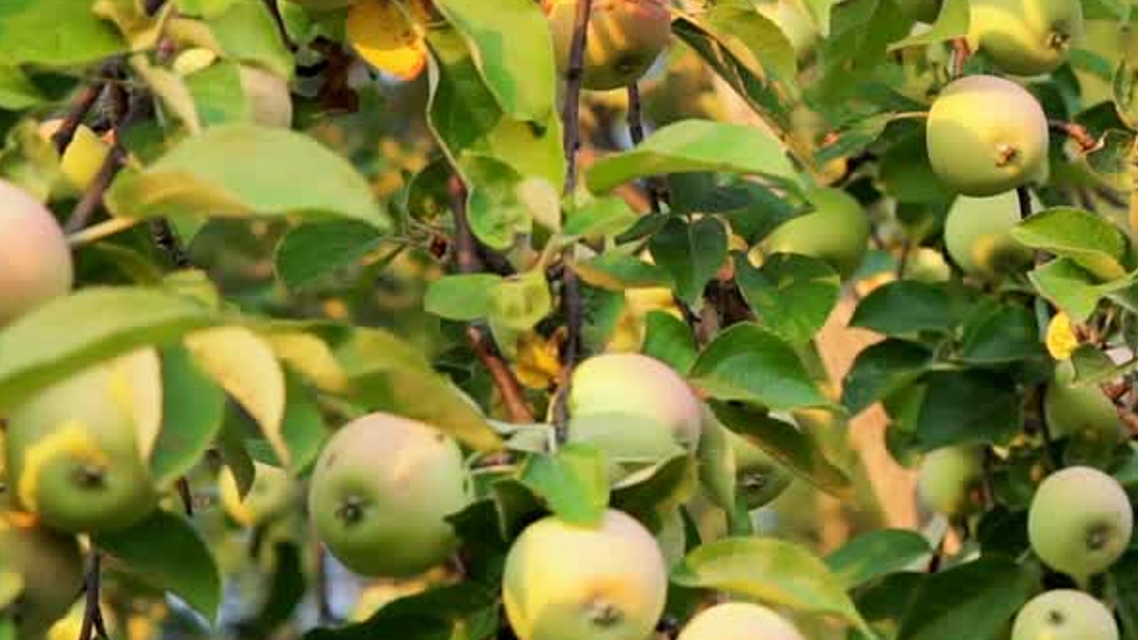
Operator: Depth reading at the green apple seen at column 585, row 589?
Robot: Depth: 122.4 cm.
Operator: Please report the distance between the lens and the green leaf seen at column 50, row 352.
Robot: Looks like 106.5 cm.
